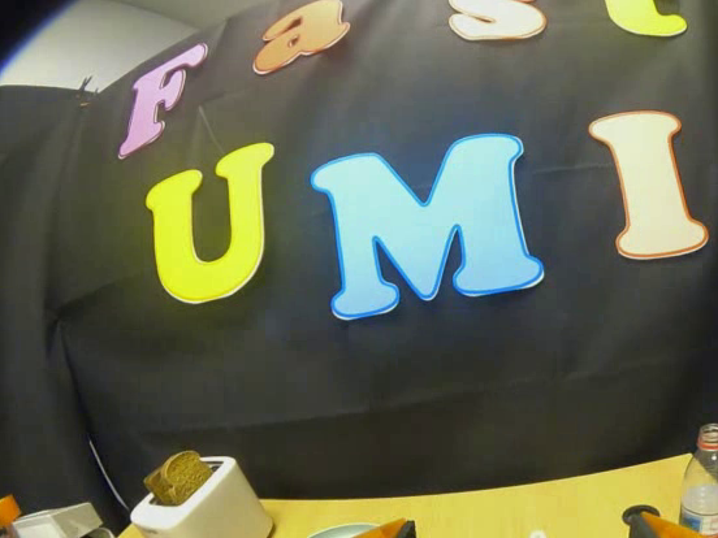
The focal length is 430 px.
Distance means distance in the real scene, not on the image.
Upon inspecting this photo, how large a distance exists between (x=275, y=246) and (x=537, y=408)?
21.38 inches

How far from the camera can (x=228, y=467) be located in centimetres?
55.4

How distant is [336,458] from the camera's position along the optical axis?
0.68 metres

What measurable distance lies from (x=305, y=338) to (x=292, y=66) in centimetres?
61.1

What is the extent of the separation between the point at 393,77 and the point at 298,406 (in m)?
0.68

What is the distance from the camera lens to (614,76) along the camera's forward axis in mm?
570

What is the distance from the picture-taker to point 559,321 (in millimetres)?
570

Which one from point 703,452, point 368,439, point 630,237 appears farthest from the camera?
point 368,439

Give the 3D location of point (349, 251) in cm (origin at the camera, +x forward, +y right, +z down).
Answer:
(69.1, -1.7, -3.3)

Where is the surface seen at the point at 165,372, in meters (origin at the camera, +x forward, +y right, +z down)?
(0.799, -0.430, 0.209)

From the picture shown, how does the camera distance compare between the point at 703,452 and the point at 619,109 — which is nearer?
the point at 703,452

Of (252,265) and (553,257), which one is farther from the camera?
(252,265)

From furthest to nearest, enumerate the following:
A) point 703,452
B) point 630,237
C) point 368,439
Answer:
point 368,439, point 630,237, point 703,452

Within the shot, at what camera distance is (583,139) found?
0.58 metres

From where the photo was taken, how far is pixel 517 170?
0.61m

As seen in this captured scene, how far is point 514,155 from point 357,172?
25.8 centimetres

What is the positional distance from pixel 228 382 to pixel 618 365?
0.70 metres

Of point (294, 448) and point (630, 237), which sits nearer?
point (630, 237)

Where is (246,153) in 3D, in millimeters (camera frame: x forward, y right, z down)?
(766, -234, -254)

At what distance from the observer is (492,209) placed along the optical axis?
0.62 metres

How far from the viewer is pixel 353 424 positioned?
2.205ft

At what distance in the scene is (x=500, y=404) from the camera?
1.941 ft

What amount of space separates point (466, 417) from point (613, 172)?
51.5 cm
